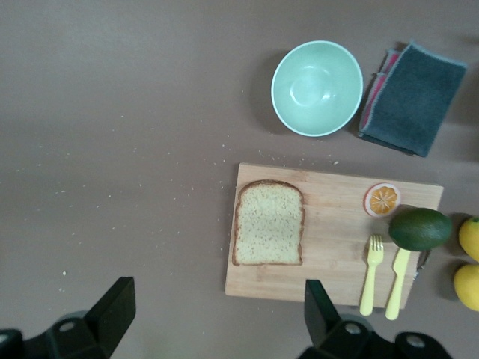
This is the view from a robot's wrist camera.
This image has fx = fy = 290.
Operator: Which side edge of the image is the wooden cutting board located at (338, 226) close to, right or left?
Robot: right
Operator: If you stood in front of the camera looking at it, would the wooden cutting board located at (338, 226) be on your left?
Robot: yes
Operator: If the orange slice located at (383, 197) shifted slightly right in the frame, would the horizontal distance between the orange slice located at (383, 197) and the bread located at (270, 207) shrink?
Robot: no
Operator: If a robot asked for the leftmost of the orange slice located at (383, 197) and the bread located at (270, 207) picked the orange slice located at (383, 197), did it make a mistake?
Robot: yes
